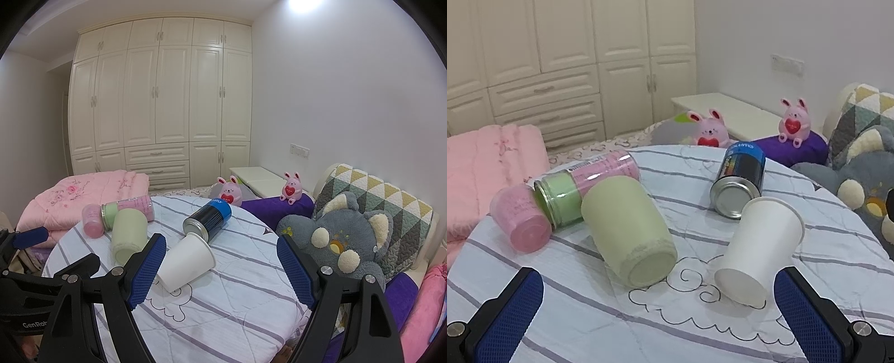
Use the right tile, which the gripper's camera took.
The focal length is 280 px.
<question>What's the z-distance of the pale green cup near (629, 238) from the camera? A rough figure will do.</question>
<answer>24cm</answer>
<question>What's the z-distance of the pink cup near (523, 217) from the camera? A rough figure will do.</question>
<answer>28cm</answer>
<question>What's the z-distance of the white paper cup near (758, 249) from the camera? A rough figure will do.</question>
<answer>22cm</answer>
